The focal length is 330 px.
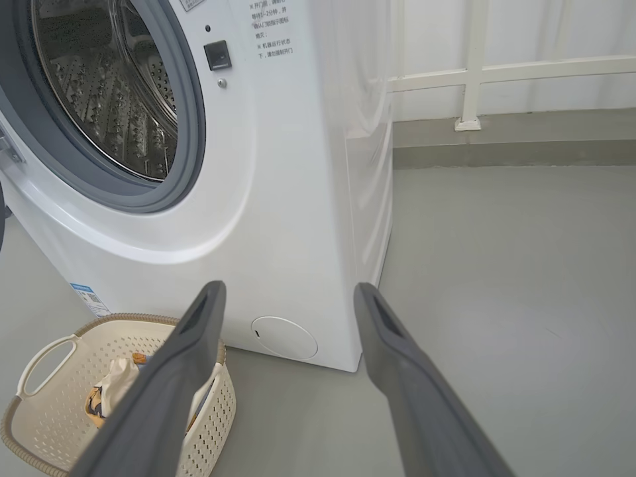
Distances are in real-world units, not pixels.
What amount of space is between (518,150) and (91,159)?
100.6 centimetres

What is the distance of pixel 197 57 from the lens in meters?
0.28

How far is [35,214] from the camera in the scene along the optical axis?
0.48 metres

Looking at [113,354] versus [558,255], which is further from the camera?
[558,255]

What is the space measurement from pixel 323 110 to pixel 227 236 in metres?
0.19

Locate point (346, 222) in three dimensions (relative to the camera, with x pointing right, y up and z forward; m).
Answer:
(0.029, 0.017, 0.344)

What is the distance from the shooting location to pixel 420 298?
2.026 ft

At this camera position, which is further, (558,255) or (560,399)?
(558,255)

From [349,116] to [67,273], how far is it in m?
0.59

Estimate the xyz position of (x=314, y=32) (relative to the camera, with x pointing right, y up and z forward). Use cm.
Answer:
(-0.3, 14.6, 23.0)

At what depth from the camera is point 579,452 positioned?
390 millimetres

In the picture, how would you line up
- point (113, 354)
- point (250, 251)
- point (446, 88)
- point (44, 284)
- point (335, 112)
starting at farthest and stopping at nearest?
point (446, 88), point (44, 284), point (113, 354), point (250, 251), point (335, 112)

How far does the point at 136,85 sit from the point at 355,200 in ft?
1.49

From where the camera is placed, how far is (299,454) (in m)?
0.42

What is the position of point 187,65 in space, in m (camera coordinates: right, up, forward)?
(-0.119, 0.158, 0.283)

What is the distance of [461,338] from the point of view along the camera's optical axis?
1.765 feet

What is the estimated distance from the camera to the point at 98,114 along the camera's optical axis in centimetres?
47.6

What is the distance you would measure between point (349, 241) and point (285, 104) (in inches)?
6.19

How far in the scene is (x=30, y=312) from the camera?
732 millimetres

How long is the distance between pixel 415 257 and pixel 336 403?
35.5 cm

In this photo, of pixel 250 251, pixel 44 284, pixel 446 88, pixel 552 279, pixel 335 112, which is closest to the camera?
pixel 335 112

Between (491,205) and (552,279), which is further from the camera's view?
(491,205)

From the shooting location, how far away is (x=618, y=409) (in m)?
0.42
